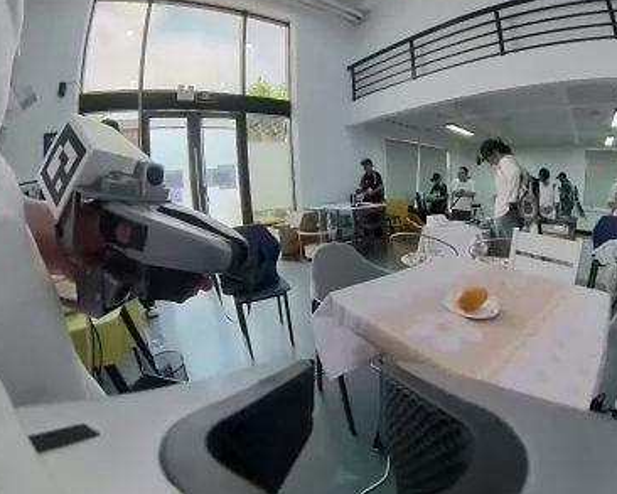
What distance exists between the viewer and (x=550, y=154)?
4.296 meters

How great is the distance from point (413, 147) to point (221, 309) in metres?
5.972

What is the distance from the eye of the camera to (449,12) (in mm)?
2694

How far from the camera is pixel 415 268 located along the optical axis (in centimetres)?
96.4

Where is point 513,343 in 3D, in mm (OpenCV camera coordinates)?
(450, 224, 438)

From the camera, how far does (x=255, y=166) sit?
14.978 feet

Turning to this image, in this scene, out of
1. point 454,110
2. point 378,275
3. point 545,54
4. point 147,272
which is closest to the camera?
point 147,272

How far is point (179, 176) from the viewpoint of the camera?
3952 millimetres

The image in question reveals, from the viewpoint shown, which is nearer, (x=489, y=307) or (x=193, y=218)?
(x=193, y=218)

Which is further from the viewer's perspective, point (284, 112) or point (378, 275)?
point (284, 112)

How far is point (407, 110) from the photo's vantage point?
3.800 metres

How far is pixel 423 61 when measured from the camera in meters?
3.352

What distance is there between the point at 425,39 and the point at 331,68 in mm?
2026

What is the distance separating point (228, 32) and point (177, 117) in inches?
72.09

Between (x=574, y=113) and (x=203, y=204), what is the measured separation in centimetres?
656.6

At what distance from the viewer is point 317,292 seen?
1.158 meters

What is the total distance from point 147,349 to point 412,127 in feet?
22.220

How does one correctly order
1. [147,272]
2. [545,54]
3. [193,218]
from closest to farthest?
1. [147,272]
2. [193,218]
3. [545,54]

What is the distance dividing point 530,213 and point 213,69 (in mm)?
5007

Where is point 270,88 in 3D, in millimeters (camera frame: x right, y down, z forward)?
(-799, -2971, 4375)

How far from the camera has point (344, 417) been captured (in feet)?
3.787

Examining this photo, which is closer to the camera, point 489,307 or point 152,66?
point 489,307

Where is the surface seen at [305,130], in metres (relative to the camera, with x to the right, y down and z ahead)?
(-0.094, -2.211, 4.607)
